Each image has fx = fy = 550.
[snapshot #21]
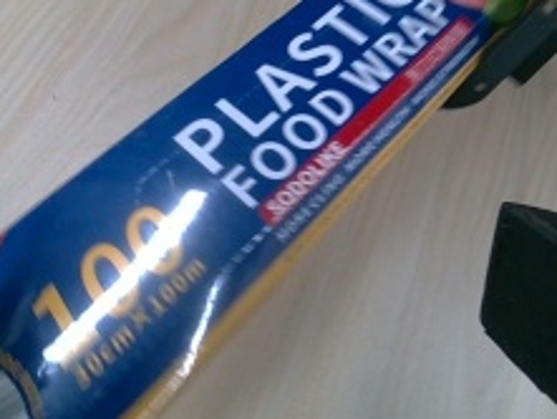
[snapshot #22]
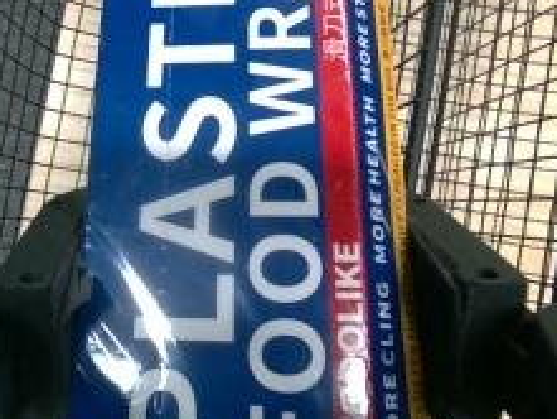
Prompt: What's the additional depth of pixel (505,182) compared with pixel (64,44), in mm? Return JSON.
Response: {"value_mm": 49}

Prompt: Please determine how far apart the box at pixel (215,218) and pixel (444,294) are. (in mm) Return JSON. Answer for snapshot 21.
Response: {"value_mm": 154}

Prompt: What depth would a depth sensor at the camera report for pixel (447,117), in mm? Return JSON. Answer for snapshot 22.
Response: {"value_mm": 323}

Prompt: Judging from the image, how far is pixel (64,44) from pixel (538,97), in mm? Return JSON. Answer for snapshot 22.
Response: {"value_mm": 267}

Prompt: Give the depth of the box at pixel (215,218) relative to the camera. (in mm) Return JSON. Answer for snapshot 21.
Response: {"value_mm": 122}

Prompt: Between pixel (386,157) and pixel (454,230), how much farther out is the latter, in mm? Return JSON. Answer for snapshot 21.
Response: {"value_mm": 114}

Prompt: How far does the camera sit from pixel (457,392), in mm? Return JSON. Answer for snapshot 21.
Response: {"value_mm": 233}

